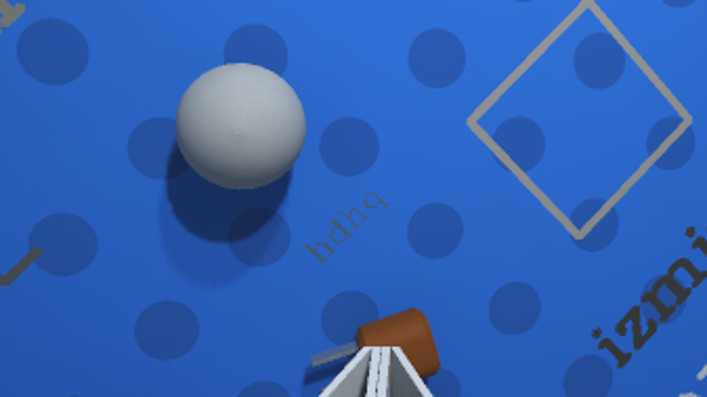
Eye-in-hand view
<question>What's the depth of the ball at (240,127) in this frame?</question>
<answer>211 mm</answer>
<question>What's the depth of the plug at (393,332) in this frame?</question>
<answer>249 mm</answer>
<question>What's the depth of point (399,72) in this frame?</question>
<answer>253 mm</answer>
<question>What's the depth of point (366,311) in this frame?</question>
<answer>266 mm</answer>
<question>What's the depth of point (359,154) in this frame?</question>
<answer>256 mm</answer>
